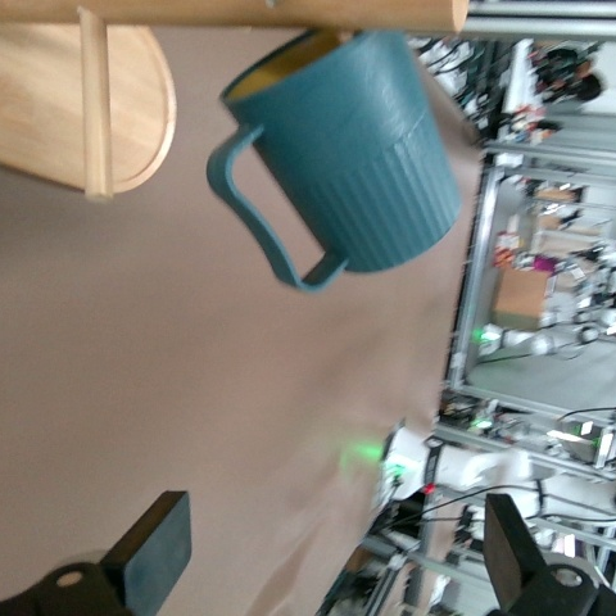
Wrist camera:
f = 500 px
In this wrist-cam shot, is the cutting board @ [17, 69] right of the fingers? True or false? False.
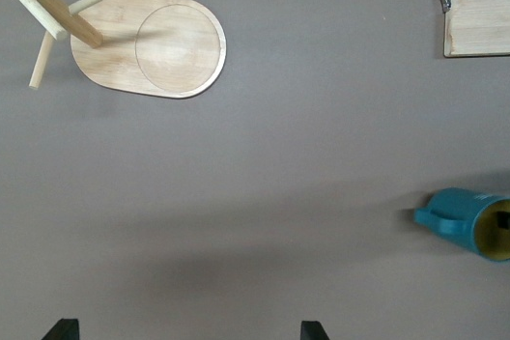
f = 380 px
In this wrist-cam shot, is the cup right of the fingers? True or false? True.
